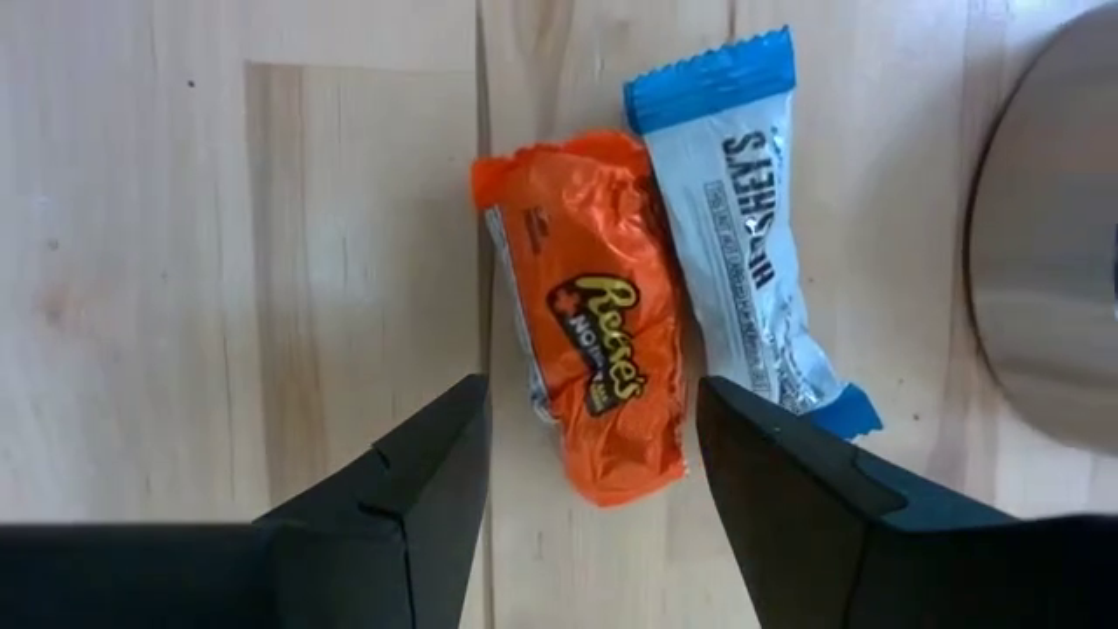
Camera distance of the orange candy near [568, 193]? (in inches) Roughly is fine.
The camera sees the orange candy near [568, 193] at a depth of 4 in.
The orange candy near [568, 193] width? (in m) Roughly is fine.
For the orange candy near [568, 193], the width is 0.03 m.
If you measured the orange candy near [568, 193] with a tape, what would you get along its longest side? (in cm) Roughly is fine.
The longest measurement of the orange candy near [568, 193] is around 7 cm.
